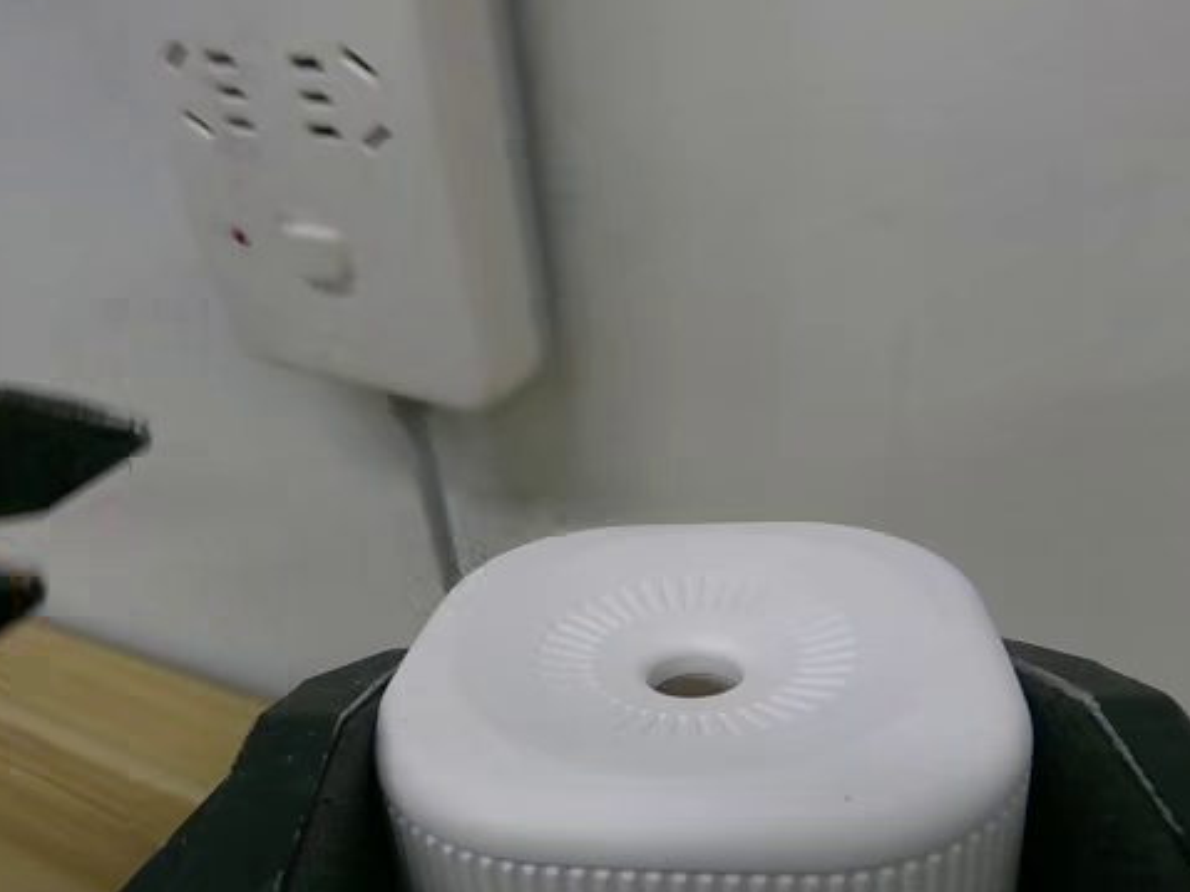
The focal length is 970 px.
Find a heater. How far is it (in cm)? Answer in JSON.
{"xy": [704, 801], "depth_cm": 6.8}
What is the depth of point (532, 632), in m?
0.094
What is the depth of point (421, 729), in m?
0.078
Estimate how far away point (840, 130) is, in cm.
18.2
